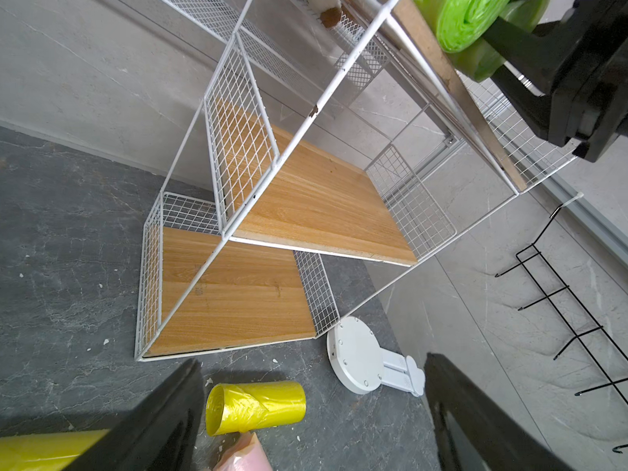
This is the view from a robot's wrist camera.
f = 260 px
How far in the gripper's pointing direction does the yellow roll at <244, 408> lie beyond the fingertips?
0.129m

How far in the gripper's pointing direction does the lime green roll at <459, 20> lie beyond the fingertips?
0.104m

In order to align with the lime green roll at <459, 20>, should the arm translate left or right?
Right

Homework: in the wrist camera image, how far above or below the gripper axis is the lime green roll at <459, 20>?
Up: 0.115m

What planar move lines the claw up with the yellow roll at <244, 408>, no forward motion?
Left: 0.086m, then down: 0.240m

